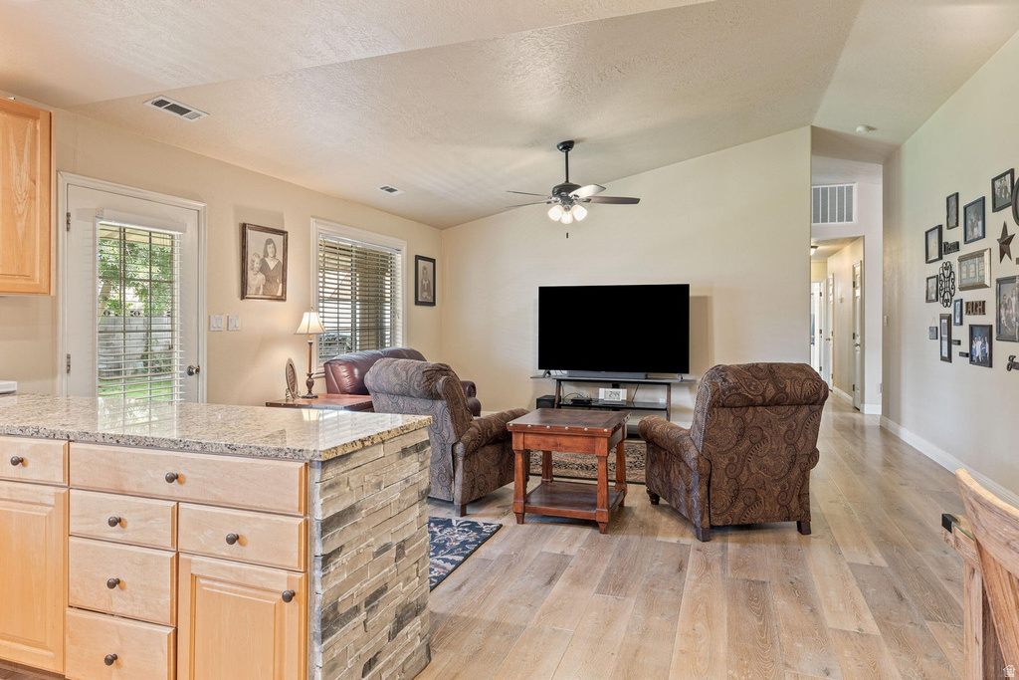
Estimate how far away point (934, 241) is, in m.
5.546
